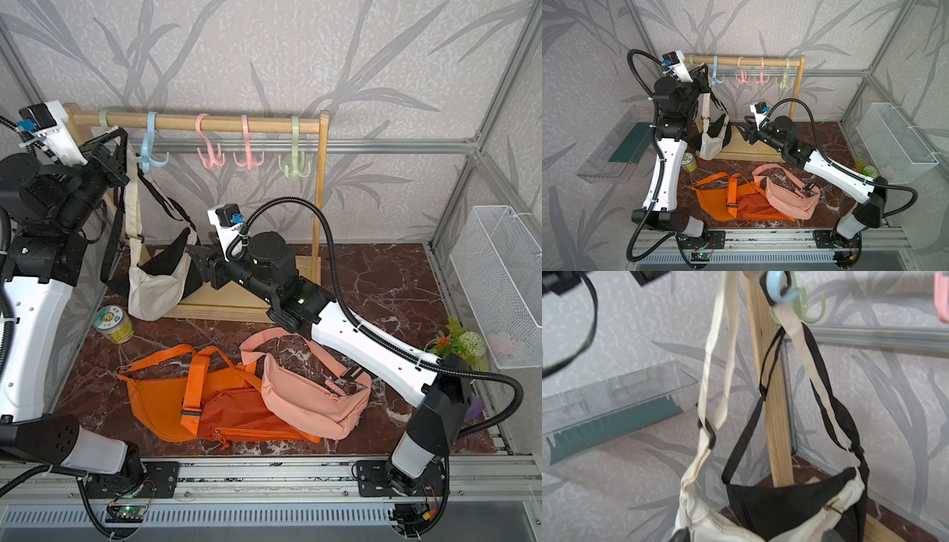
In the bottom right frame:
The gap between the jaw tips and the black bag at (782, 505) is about 44 cm.
